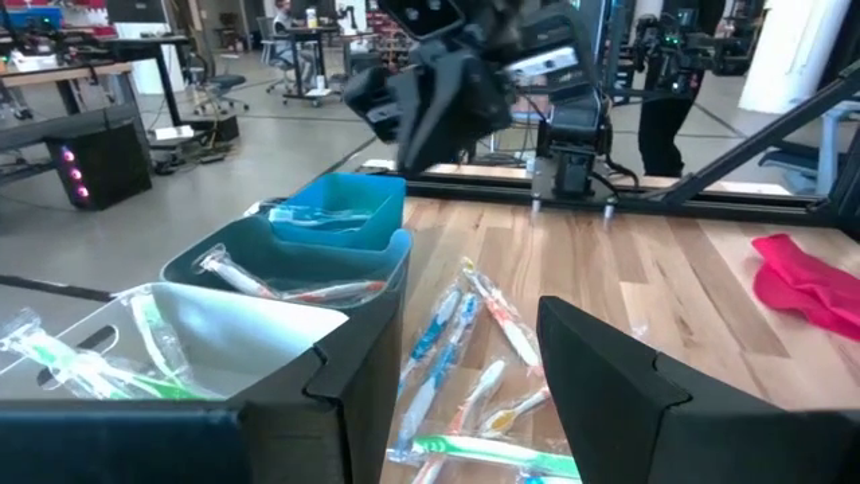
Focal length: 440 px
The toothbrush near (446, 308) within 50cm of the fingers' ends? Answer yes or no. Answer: yes
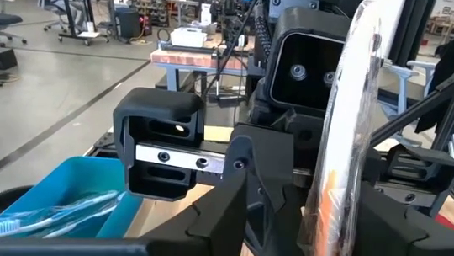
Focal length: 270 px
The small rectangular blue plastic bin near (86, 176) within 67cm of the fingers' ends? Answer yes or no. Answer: yes
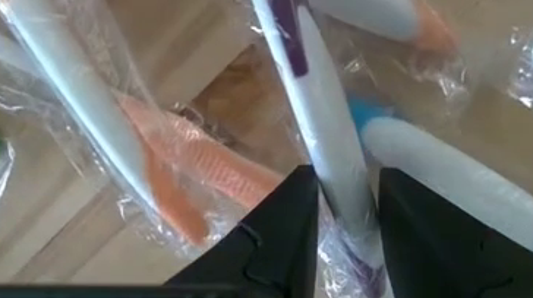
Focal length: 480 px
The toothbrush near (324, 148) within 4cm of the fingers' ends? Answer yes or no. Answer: yes
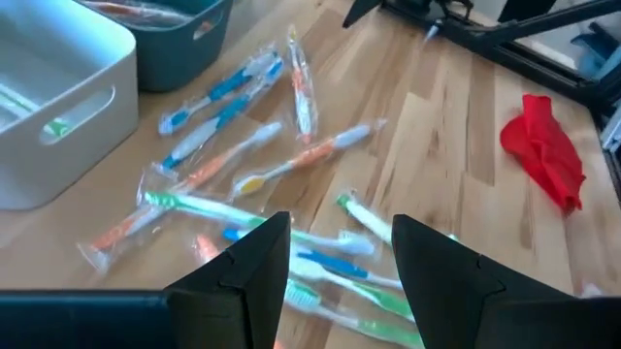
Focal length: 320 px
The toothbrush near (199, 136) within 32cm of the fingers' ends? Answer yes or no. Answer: yes
